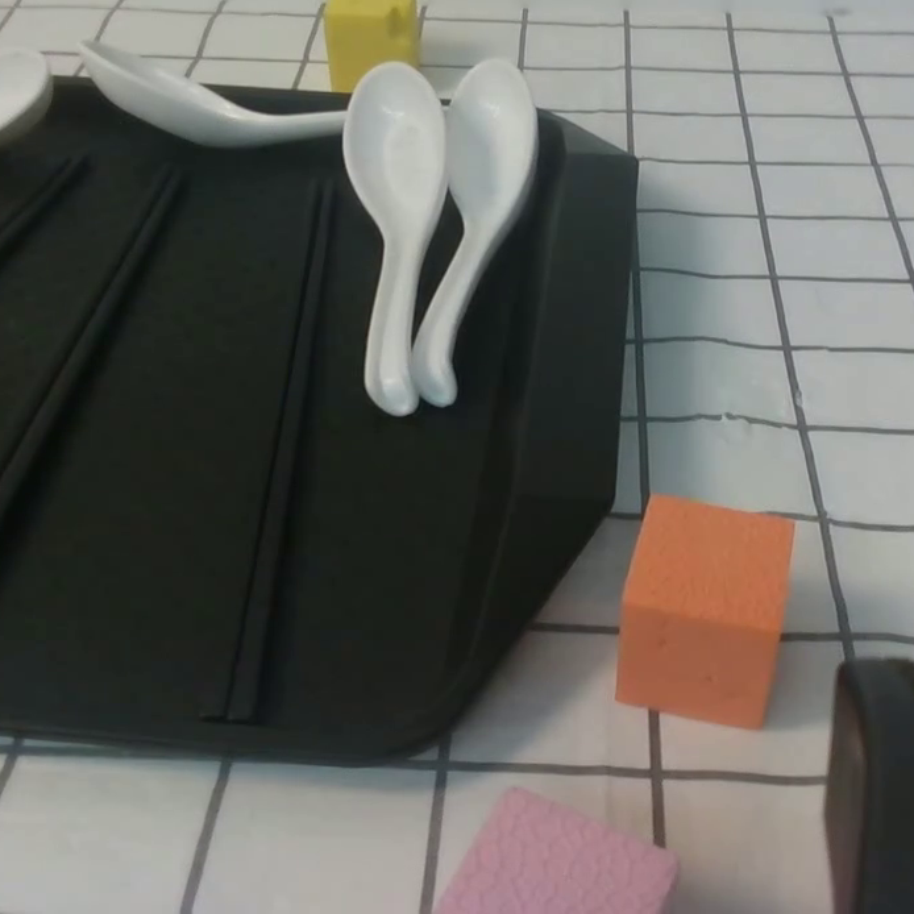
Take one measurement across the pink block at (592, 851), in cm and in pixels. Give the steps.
True span ≈ 3.9 cm
Edge pixels: (468, 851), (671, 851)
Span in pixels = 671 - 468 = 203 px
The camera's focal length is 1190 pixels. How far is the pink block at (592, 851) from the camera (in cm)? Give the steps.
Distance = focal length · true span / span in pixels = 1190 · 3.9 / 203 = 22.9 cm
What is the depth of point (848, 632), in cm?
31.0
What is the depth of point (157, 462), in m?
0.362
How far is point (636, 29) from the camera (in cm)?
63.7
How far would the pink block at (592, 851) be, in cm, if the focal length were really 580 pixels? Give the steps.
Distance = focal length · true span / span in pixels = 580 · 3.9 / 203 = 11.1 cm
